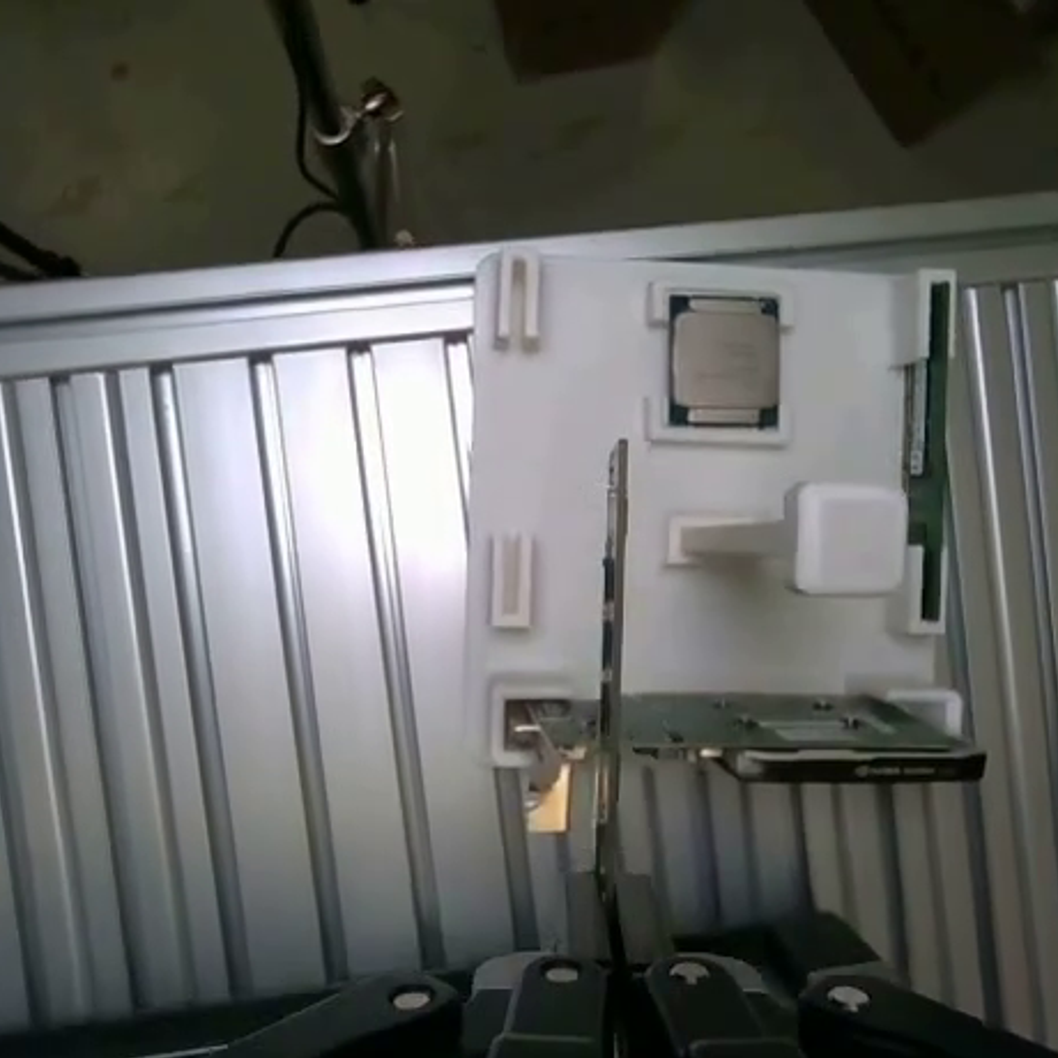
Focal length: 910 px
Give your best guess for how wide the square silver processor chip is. ~43 millimetres
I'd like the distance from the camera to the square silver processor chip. ~356 millimetres
